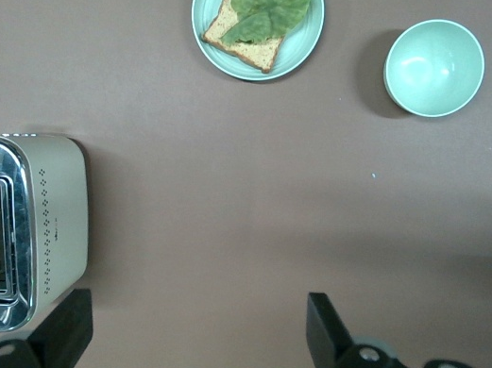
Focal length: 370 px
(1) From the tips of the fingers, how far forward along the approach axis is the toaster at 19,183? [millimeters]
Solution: 276 mm more.
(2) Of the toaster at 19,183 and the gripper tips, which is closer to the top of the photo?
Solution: The toaster at 19,183 is nearer the top of the photo than the gripper tips.
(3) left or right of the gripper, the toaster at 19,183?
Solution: left
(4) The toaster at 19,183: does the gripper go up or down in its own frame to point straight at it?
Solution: Move up.
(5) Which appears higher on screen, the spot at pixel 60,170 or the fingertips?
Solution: In the image, the spot at pixel 60,170 appears higher than the fingertips.
